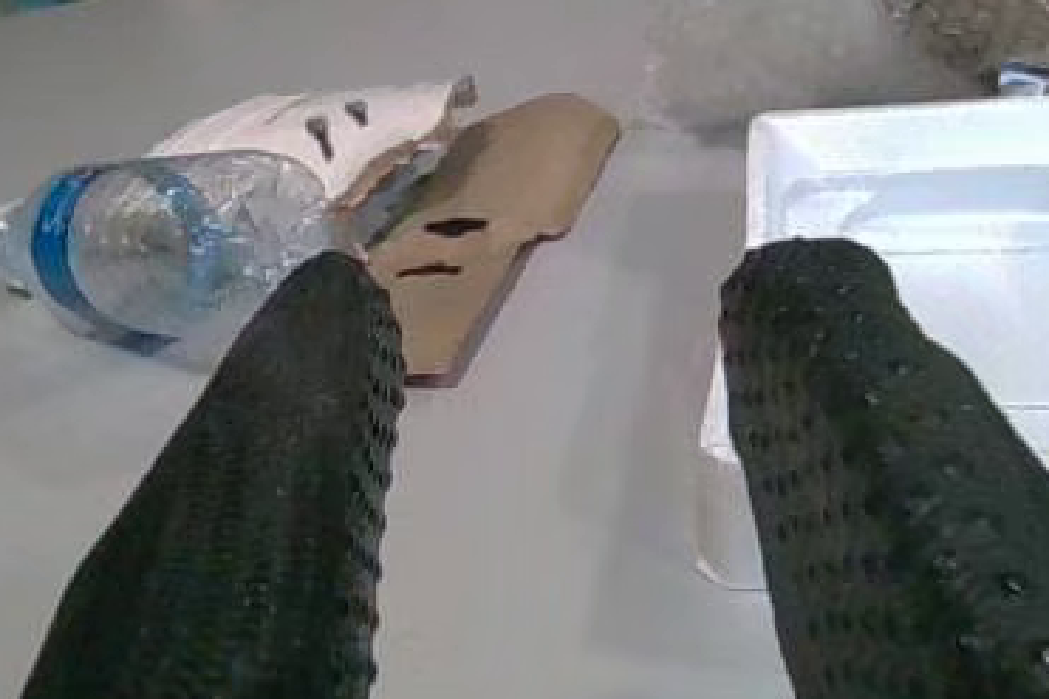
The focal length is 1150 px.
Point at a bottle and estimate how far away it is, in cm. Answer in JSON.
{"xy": [148, 250], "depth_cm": 32.5}
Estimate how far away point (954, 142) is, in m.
0.299
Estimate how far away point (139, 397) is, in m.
0.320
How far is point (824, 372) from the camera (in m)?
0.078
